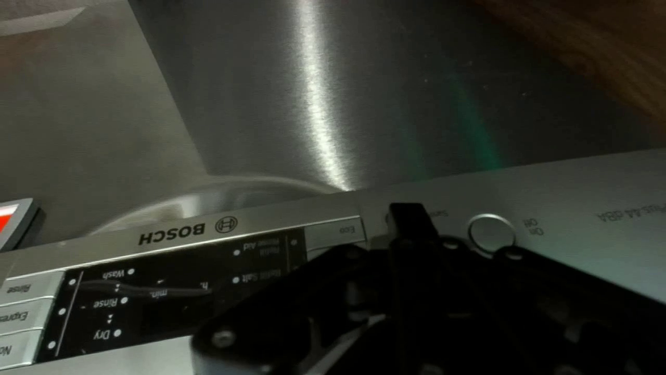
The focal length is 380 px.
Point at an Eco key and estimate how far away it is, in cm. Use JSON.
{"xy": [333, 233], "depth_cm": 18.5}
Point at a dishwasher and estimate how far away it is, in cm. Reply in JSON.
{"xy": [250, 93], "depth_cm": 35.4}
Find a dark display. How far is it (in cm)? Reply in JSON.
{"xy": [181, 286], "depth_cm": 17.6}
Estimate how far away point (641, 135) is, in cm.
24.7
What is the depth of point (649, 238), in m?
0.169
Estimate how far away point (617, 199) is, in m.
0.185
